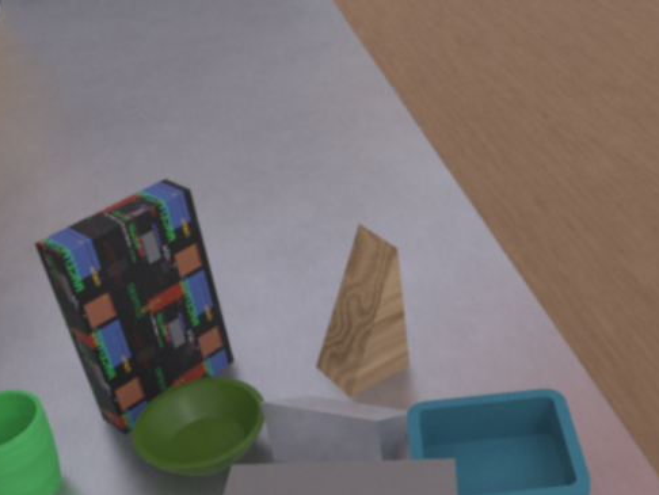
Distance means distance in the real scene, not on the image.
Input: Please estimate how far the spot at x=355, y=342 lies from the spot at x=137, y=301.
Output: 15 cm
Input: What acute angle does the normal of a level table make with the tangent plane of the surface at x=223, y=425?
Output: 89°
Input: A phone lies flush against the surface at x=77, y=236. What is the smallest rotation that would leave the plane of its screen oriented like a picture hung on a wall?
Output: 89°
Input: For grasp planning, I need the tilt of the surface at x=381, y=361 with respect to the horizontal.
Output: 90°
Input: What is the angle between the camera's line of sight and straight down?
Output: 59°
